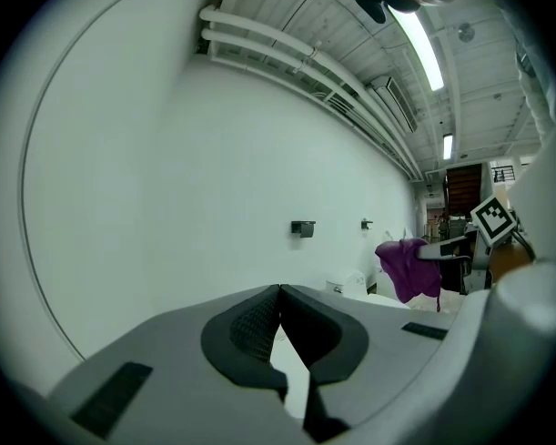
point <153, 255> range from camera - 0.67 meters
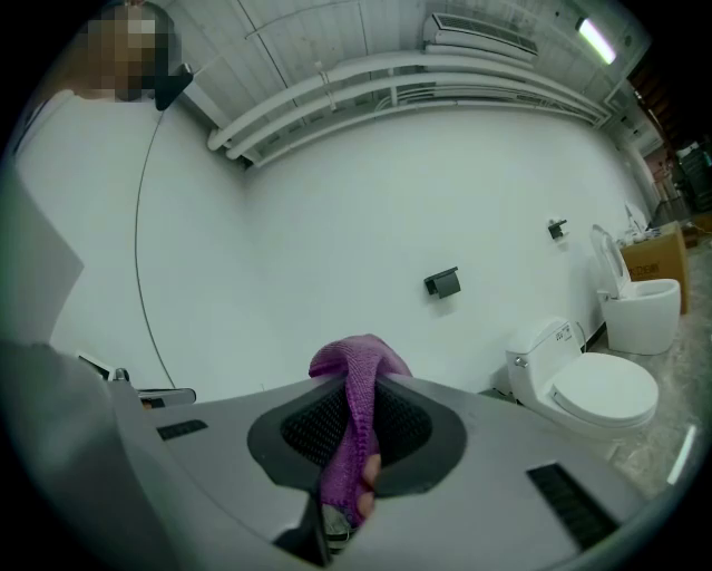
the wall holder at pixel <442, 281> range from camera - 0.85 meters
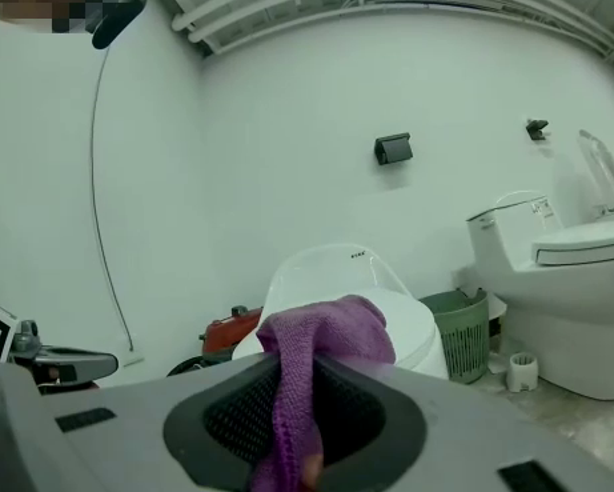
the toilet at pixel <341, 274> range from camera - 0.66 meters
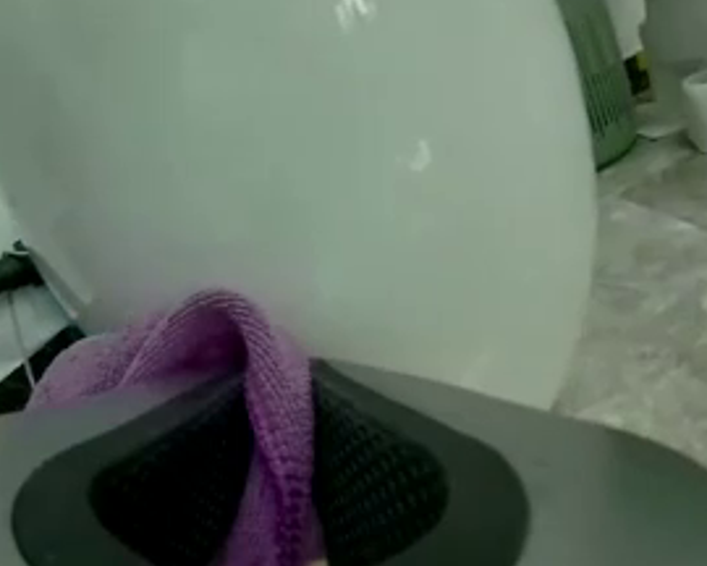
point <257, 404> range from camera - 0.10 meters
